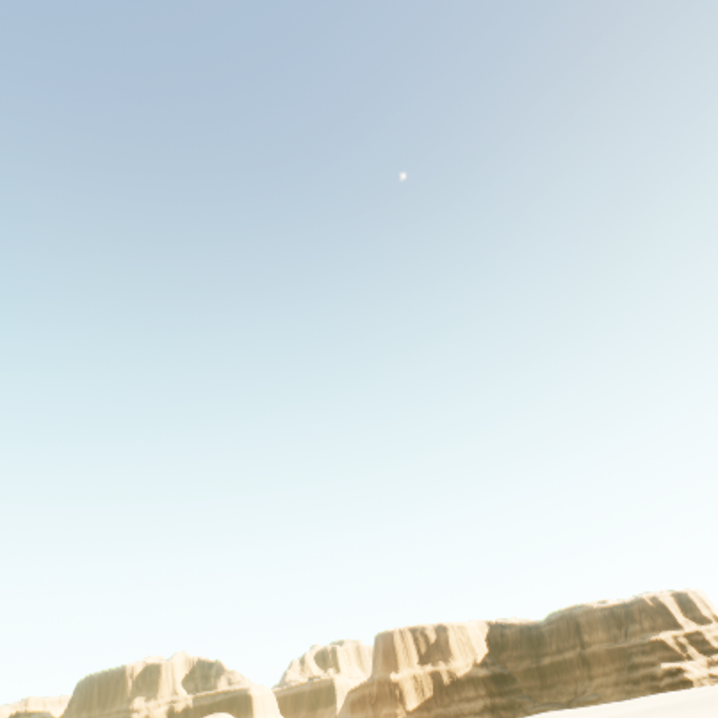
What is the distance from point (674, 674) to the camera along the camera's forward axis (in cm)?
6901

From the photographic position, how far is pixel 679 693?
61019 mm

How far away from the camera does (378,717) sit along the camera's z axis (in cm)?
7393

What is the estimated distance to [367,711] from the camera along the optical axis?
246 feet

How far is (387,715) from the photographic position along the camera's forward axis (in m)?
73.9

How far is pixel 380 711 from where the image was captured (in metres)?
74.5

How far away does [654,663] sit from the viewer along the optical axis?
239 ft
